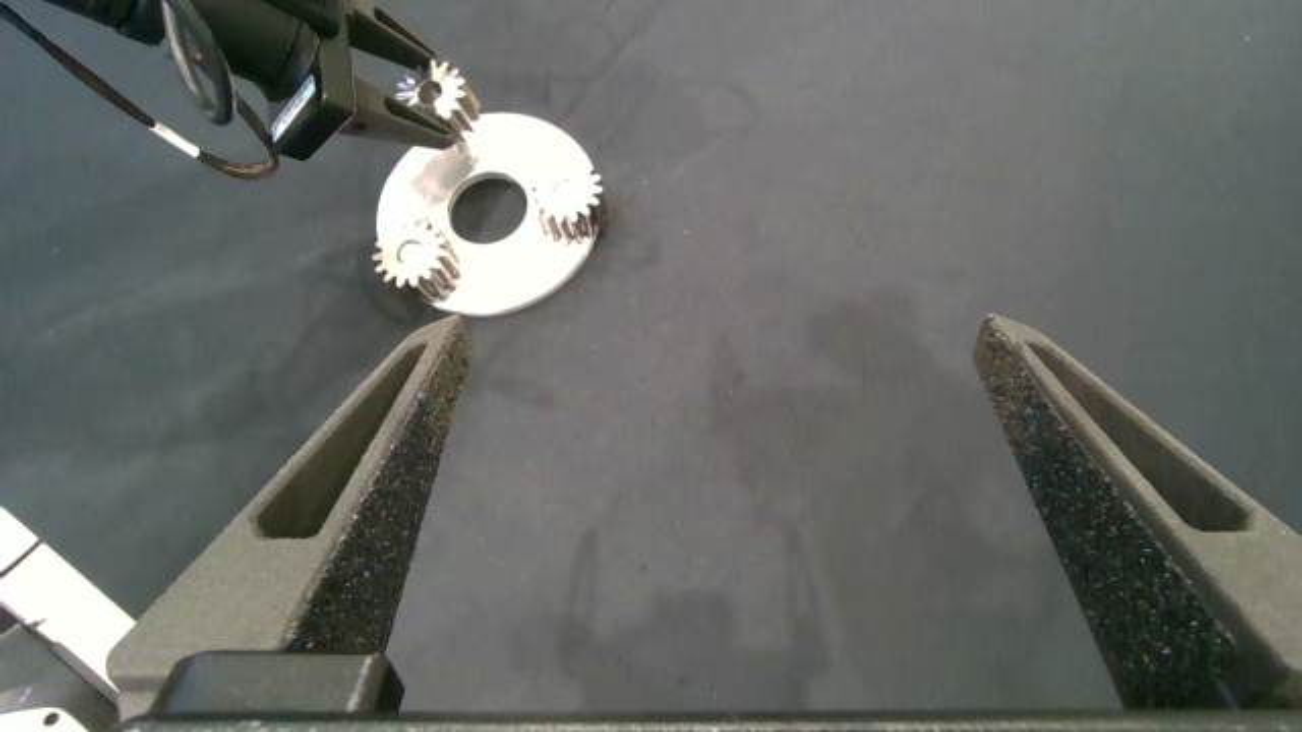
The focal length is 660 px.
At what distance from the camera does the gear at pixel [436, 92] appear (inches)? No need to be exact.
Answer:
Looks like 15 inches.
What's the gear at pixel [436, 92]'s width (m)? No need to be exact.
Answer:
My estimate is 0.03 metres.
